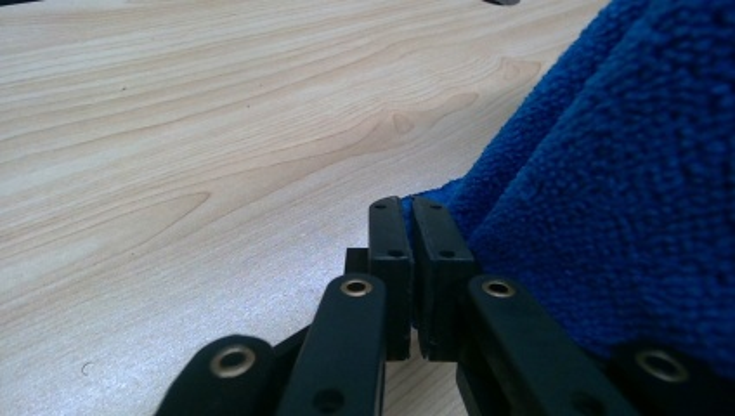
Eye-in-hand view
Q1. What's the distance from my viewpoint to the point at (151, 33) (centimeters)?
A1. Roughly 21.5 cm

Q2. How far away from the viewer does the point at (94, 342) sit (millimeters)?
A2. Roughly 122 mm

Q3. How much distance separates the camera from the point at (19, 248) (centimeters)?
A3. Roughly 13.6 cm

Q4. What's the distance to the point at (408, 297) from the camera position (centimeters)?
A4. Roughly 7.9 cm

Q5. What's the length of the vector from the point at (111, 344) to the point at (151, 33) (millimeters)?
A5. Roughly 176 mm

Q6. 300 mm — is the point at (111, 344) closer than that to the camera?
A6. Yes

